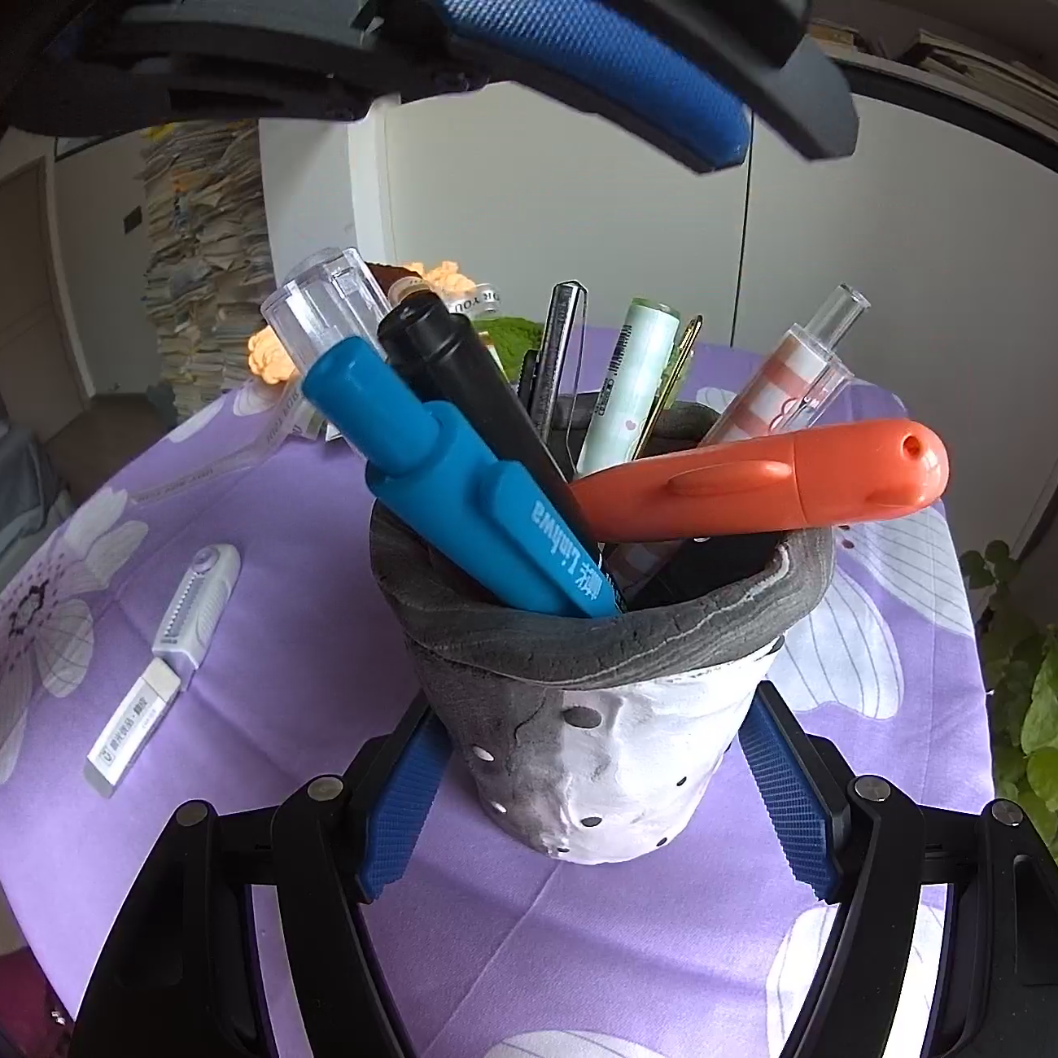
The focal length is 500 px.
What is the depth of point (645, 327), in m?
0.082
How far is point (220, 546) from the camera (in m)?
0.188
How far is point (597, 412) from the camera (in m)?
0.089
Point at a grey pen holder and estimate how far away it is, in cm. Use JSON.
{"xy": [645, 651], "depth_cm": 5.3}
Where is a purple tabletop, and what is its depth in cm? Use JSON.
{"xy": [273, 744], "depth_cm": 13.6}
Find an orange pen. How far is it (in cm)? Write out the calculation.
Location: (767, 487)
Endpoints: (755, 438), (766, 532)
Apparent size = √((766 - 755)² + (532 - 438)²) = 95 px
Real size ≈ 1.2 cm
Depth = focal length × real size / apparent size = 500 × 1.2 / 95 = 6.3 cm
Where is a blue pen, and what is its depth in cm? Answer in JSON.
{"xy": [458, 487], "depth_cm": 4.5}
